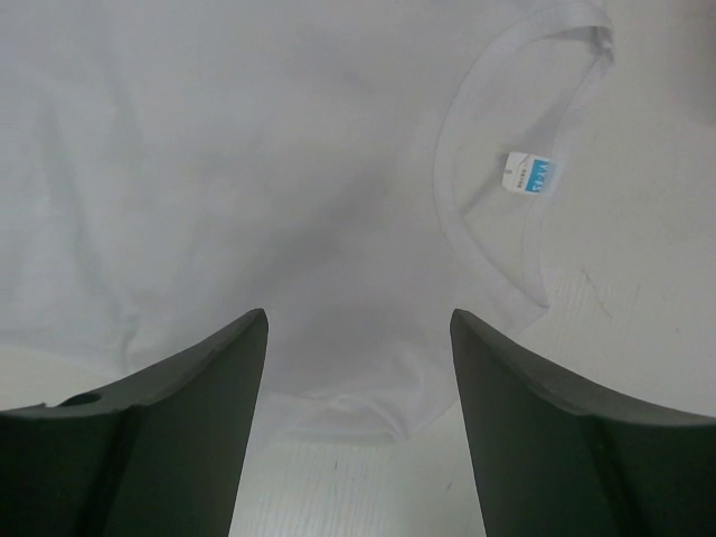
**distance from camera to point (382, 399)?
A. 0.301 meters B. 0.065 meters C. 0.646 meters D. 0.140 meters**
A

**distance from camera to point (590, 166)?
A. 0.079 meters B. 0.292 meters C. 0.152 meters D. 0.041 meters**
B

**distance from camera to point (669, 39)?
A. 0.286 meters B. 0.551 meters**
A

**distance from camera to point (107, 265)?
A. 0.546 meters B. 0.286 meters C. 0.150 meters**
B

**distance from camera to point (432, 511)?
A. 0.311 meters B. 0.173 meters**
A

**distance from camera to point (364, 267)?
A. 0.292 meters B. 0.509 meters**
A

